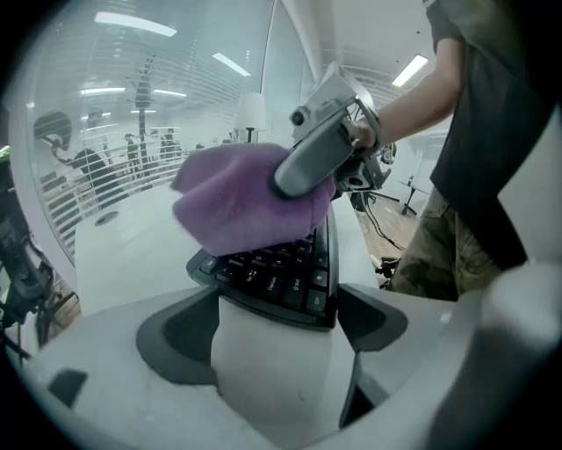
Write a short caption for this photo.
A hand-held gripper wipes a keyboard with a cloth in a bright office.
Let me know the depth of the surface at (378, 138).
12.0 centimetres.
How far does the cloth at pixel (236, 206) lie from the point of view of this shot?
10.0 centimetres.
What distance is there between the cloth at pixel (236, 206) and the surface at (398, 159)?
463.9 centimetres.
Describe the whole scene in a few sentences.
A fisheye view shows a gripper device holding a purple cloth over a black keyboard on a white surface. A person in a dark top and camouflage trousers stands at the right, with an arm reaching towards the device. Behind them is a bright office with glass panels, ceiling lights and a white lamp.
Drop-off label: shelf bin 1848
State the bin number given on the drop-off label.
Bin 1848
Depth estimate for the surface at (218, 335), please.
8.0 centimetres.
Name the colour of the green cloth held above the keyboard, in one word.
Purple
